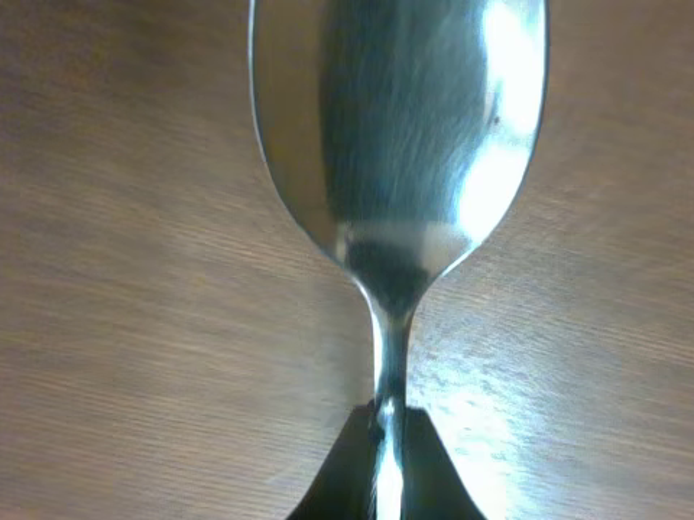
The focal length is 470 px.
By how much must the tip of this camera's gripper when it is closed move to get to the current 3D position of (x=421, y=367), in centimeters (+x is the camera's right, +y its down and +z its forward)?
(1.3, -0.4, 3.5)

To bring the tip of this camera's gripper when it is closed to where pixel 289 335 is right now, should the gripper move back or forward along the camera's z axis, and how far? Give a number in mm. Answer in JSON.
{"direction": "forward", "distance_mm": 34}

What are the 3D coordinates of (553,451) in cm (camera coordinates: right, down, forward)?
(6.2, 5.8, 13.6)

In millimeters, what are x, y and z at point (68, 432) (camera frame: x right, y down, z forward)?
(-81, 51, 144)

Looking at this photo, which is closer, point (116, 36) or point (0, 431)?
point (116, 36)

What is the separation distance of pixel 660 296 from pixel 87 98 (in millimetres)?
151

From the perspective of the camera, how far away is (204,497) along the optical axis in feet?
0.49

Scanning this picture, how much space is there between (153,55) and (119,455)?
11.3 cm

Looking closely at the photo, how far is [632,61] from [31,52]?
0.445ft

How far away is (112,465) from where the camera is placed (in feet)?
0.48

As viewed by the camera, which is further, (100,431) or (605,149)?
(100,431)

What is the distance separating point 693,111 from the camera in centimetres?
10.3

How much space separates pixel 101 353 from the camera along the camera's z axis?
134 mm

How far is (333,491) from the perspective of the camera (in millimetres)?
61

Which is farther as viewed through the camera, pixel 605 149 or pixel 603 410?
pixel 603 410

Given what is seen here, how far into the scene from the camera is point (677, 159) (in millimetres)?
107

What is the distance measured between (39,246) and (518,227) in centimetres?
12.1

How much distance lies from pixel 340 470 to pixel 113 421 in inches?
3.99

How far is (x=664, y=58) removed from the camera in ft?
0.33

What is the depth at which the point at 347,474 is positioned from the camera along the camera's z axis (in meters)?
0.07

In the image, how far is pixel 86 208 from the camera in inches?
4.76

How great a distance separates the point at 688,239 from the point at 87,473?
18.4 cm

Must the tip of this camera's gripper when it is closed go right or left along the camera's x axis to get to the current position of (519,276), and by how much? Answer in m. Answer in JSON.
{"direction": "right", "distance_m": 0.037}

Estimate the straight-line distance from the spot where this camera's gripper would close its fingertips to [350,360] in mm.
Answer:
37

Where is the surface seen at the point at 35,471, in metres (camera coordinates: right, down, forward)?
(-0.093, 0.064, 0.149)
